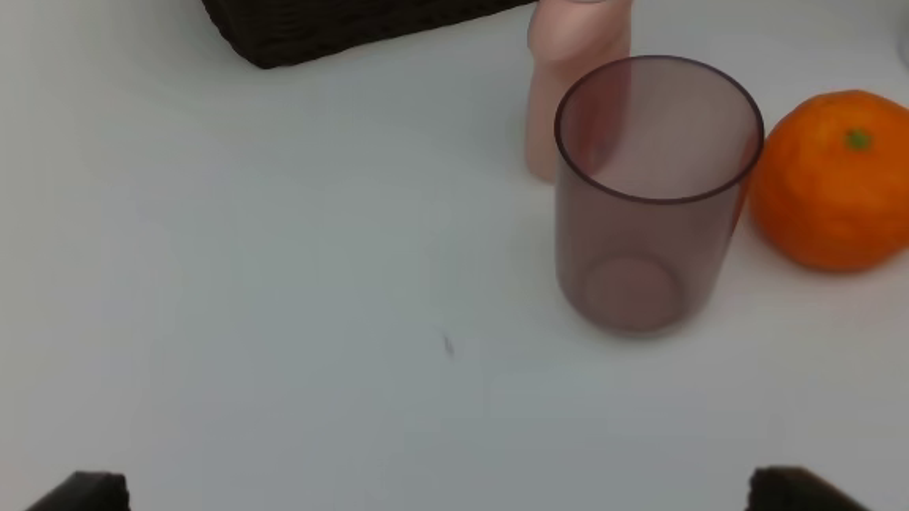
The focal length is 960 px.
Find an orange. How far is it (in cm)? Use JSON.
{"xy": [830, 182], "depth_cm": 38.3}
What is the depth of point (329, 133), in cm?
47.6
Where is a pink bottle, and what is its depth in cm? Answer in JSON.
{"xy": [581, 26], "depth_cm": 38.5}
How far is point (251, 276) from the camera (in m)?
0.430
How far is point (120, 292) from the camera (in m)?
0.428
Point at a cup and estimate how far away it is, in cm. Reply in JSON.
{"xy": [658, 134], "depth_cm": 37.8}
